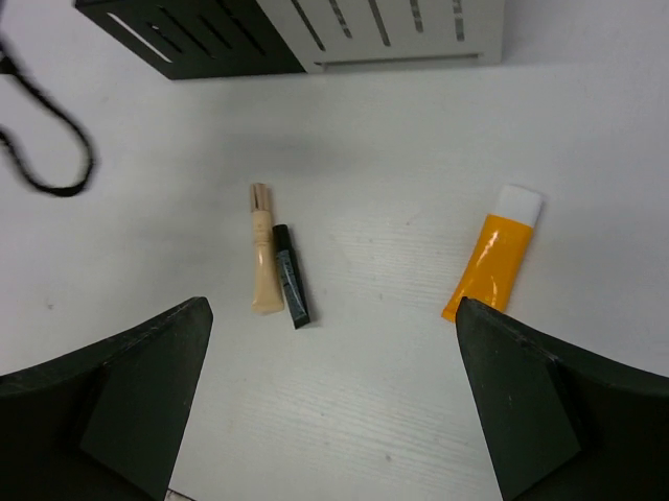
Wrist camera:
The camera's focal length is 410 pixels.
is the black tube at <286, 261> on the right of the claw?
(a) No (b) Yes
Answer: a
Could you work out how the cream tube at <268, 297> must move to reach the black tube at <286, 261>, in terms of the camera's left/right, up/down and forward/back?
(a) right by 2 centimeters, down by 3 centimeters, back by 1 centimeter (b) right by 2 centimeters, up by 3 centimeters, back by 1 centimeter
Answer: b
